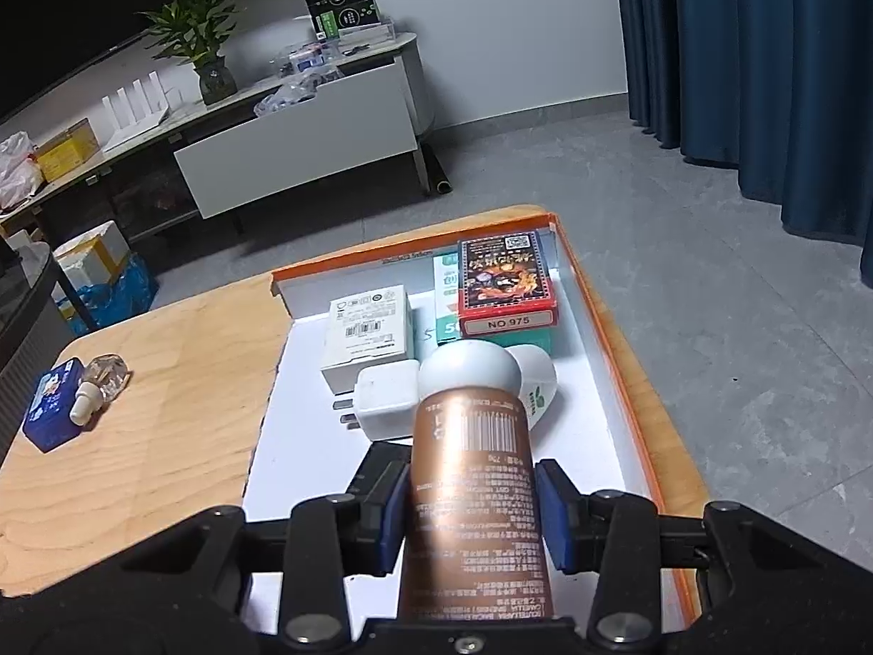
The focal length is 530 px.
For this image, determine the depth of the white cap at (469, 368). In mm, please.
145 millimeters.
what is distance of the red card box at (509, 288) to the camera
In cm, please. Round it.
Maybe 32 centimeters.
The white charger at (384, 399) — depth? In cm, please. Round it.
The depth is 30 centimeters.
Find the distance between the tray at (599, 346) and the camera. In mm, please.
The tray at (599, 346) sits about 289 millimeters away.
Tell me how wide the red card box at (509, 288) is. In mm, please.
Somewhere near 56 millimeters.
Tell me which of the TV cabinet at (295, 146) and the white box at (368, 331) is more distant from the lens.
The farther one is the TV cabinet.
